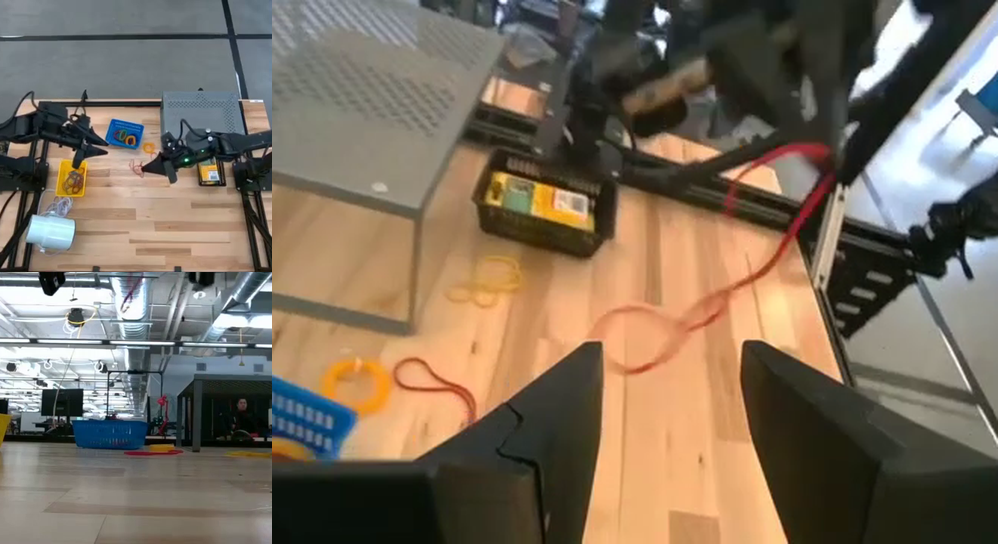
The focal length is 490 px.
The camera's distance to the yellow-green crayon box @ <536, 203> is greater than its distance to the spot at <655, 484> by 144 millimeters.
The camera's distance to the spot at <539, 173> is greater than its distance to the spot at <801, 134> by 396 millimeters.
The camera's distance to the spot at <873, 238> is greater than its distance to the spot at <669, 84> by 556 millimeters.
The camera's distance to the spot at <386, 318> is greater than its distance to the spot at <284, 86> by 66 millimeters.
